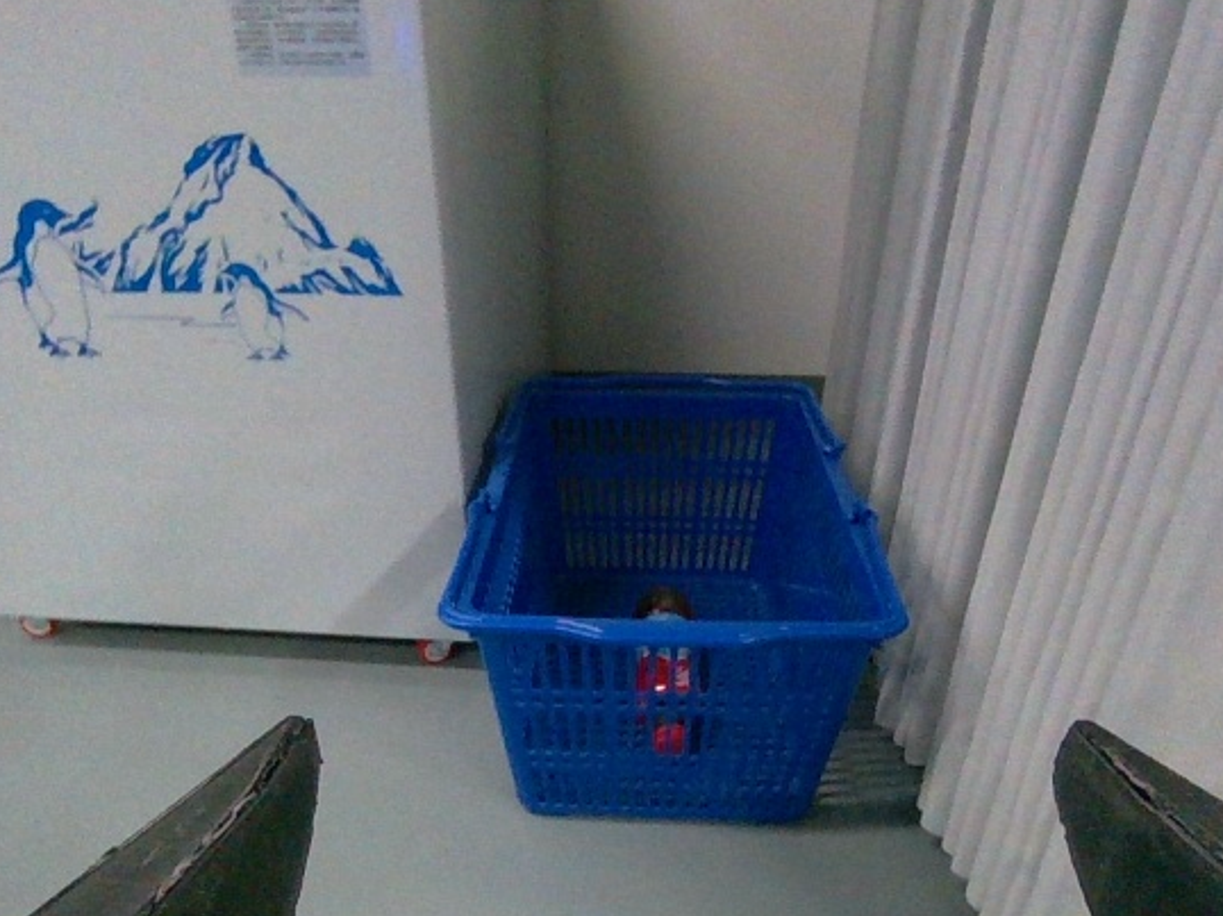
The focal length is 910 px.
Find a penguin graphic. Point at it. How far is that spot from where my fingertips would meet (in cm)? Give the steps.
Where the fingertips would meet: pixel (676, 752), depth: about 10.0 cm
Penguin graphic: pixel (51, 276), depth: about 73.7 cm
Forward = object depth - fingertip depth = 73.7 - 10.0 = 63.7 cm
Right of the fingertips: about -46.4 cm
Down from the fingertips: about -24.7 cm
Distance = sqrt(forward^2 + right^2 + down^2) = sqrt(63.7^2 + (-46.4)^2 + (-24.7)^2) = 82.6 cm
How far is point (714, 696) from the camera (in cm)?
71.0
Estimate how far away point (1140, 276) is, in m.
0.454
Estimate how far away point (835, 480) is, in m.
0.818
